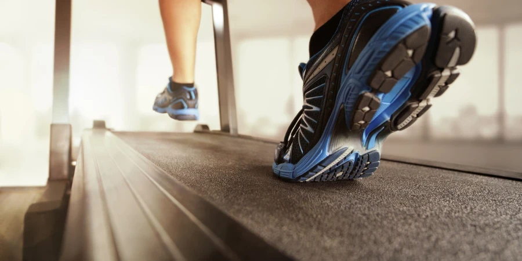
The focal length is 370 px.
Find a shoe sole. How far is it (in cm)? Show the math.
Position in the image: (180, 113)
Edge pixels: (152, 109), (199, 116)
Size in the image = √((199 - 152)² + (116 - 109)²) = 48 px
Actual size ≈ 20.0 cm
Distance from the camera = focal length × actual size / size in the image = 370 × 20.0 / 48 = 154.2 cm
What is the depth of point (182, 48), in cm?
153.3
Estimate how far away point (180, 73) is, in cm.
156.3
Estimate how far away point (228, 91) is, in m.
2.256
